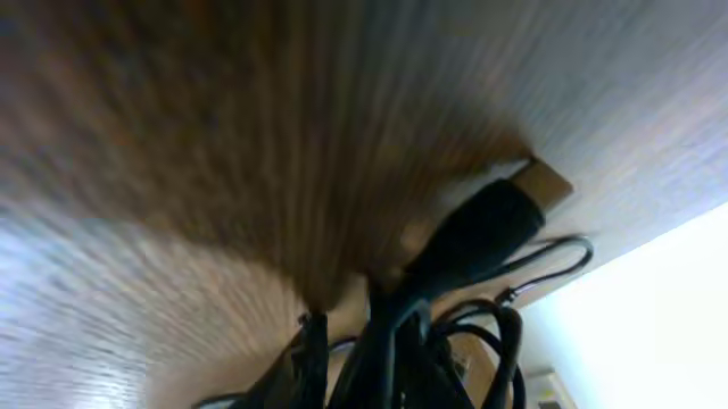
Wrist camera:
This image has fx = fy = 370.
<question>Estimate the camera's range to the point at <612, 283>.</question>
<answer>61.2 centimetres</answer>
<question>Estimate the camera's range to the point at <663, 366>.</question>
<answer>56.8 centimetres</answer>
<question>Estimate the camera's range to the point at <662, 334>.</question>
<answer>55.6 centimetres</answer>
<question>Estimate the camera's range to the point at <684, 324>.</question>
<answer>52.2 centimetres</answer>
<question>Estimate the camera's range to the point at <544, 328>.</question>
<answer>79.6 centimetres</answer>
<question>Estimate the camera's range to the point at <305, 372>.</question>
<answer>6.7 centimetres</answer>
